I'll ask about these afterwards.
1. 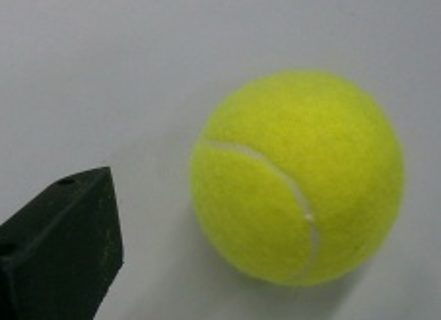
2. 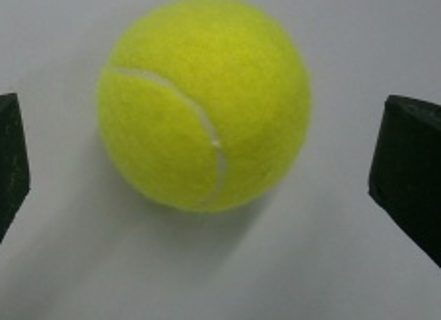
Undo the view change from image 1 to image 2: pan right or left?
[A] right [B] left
B
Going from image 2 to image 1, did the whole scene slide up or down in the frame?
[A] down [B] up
A
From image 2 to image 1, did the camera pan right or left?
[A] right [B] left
B
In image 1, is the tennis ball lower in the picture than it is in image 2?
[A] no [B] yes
B
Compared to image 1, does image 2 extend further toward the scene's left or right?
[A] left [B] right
B
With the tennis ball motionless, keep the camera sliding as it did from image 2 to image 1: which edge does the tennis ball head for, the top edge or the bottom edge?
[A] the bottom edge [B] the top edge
A
